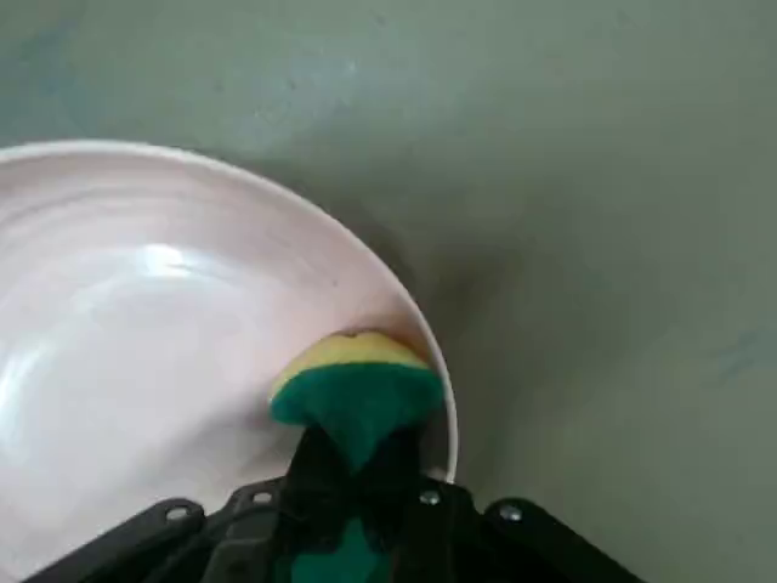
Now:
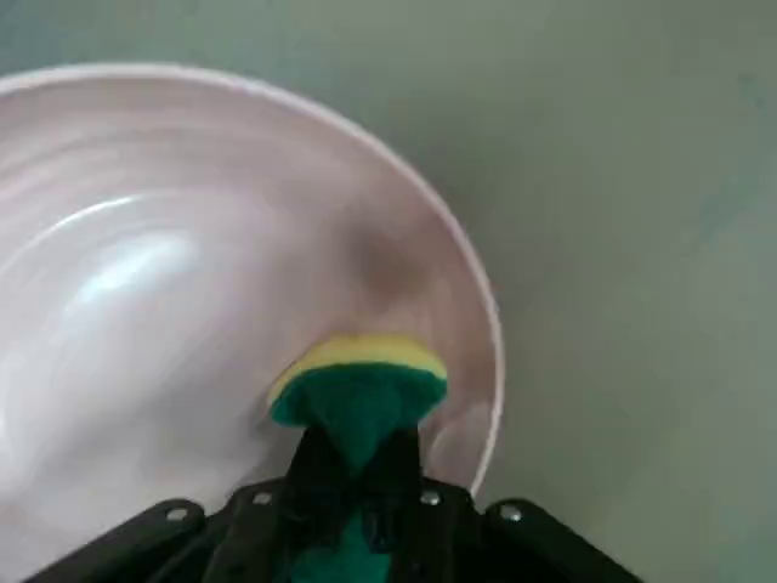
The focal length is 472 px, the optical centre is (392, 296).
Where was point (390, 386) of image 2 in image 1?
moved
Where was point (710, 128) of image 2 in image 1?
[752, 261]
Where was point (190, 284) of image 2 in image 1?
[172, 329]
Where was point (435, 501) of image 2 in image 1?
on the gripper
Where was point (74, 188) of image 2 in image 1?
[86, 231]
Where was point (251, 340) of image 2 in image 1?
[219, 389]
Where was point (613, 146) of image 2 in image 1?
[629, 264]
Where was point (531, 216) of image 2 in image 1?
[523, 321]
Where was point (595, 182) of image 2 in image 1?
[602, 298]
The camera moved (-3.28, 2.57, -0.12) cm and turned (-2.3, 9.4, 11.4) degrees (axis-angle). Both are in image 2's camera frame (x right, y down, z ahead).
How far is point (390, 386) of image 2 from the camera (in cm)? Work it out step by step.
Same point in image 1: it moved, so can't triangulate
Depth ≈ 13.8 cm
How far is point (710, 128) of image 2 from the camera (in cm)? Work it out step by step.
Same point in image 1: (752, 261)
Lens distortion: small
Corrected for the turn = (752, 261) rotated by (2.3, -9.4, -11.4) degrees = (630, 190)
Shift in x = 630 - 710 = -80 px
Pixels from centre = 630 - 392 = 238 px
Depth = (focal length × move right - pixels from centre × move ahead) / shift = (472 × (-3.28) - 238 × (-0.12)) / (-80) = (-1548.16 - (-28.56)) / (-80) = -1519.6 / (-80) = 19.0 cm
